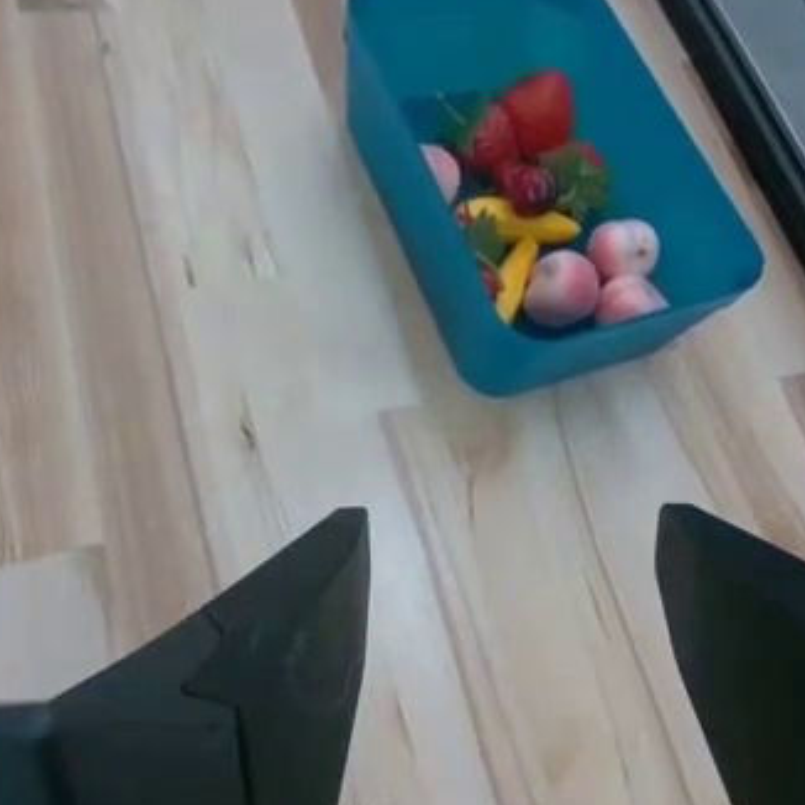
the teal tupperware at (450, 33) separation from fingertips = 33.4 cm
